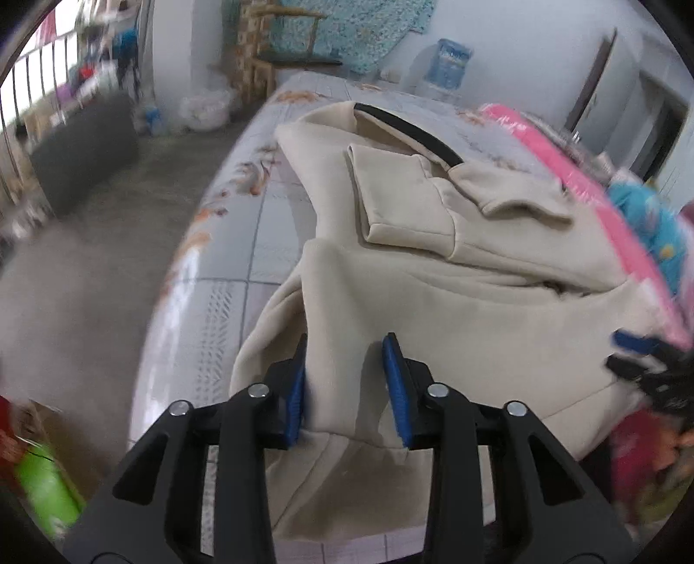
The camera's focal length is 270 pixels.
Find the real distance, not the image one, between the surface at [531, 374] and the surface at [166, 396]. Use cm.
20.9cm

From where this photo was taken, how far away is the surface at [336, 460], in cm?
8.4cm

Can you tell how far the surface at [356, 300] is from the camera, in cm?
12.7cm

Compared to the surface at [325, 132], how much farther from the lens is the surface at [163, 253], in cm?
47.1cm

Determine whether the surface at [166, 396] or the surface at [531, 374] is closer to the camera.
the surface at [166, 396]

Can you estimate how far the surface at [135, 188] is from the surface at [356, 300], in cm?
121.7cm

